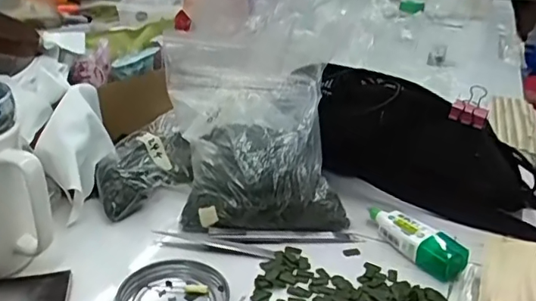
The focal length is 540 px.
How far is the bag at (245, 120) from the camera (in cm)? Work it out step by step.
Edge pixels: (260, 44), (260, 229)
True size across the view ≈ 17.2 cm
Size in the image = 229 - 44 = 185 px
Depth = focal length · true size / size in the image = 540 · 17.2 / 185 = 50.2 cm
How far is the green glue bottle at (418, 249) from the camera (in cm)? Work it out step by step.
Edge pixels: (368, 208), (463, 270)
True size across the view ≈ 9.7 cm
Size in the image = √((463 - 368)² + (270 - 208)²) = 113 px
Depth = focal length · true size / size in the image = 540 · 9.7 / 113 = 46.4 cm
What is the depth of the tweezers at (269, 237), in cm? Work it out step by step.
Edge pixels: (154, 233), (353, 234)
True size across the view ≈ 17.0 cm
Size in the image = √((353 - 154)² + (234 - 233)²) = 199 px
Depth = focal length · true size / size in the image = 540 · 17.0 / 199 = 46.1 cm
